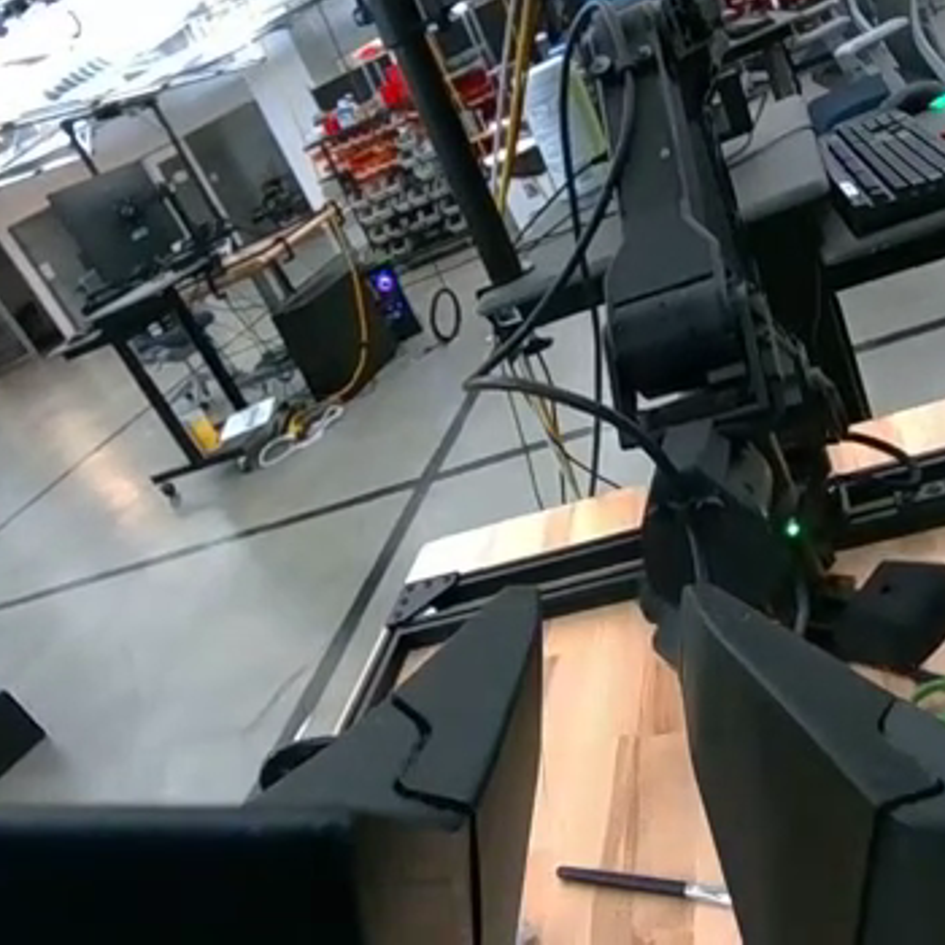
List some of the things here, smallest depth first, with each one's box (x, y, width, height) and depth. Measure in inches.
1. computer monitor: [49, 165, 137, 119], 154.7 in
2. black computer tower: [273, 256, 124, 144], 182.7 in
3. computer monitor: [310, 68, 65, 43], 221.6 in

